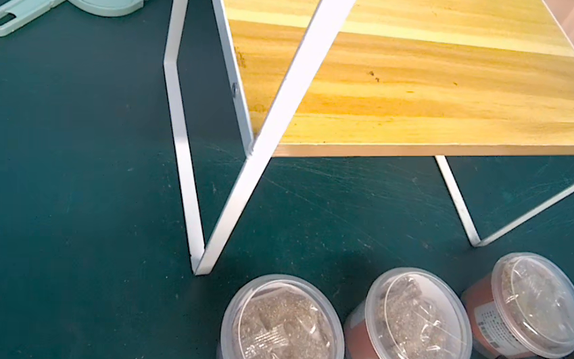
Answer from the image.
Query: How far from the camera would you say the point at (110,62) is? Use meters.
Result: 0.393 m
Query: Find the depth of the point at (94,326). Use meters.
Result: 0.292 m
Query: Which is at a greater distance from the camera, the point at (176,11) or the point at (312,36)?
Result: the point at (176,11)
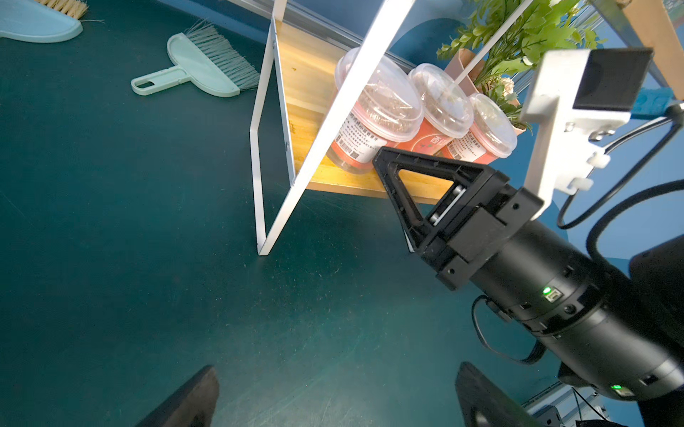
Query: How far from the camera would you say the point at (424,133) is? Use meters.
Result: 0.225 m
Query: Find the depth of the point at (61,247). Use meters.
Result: 0.227 m
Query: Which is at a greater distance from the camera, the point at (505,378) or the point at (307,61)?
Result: the point at (505,378)
